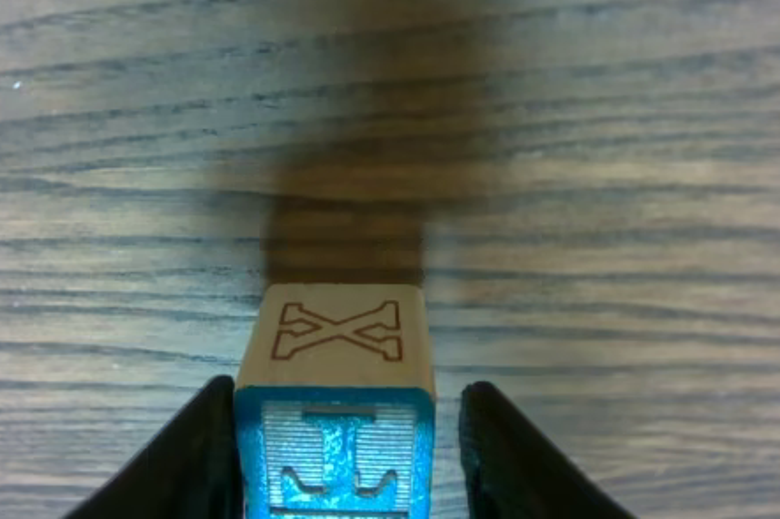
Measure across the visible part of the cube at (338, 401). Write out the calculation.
True size ~ 2.9 cm
Edge pixels: (235, 401), (433, 401)
Apparent size = 433 - 235 = 198 px
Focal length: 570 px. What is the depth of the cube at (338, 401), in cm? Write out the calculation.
Distance = focal length * true size / apparent size = 570 * 2.9 / 198 = 8.3 cm
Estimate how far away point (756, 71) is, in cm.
9.4
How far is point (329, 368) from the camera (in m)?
0.086
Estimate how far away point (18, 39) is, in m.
0.094
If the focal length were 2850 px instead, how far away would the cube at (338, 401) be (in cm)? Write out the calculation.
Distance = focal length * true size / apparent size = 2850 * 2.9 / 198 = 41.7 cm
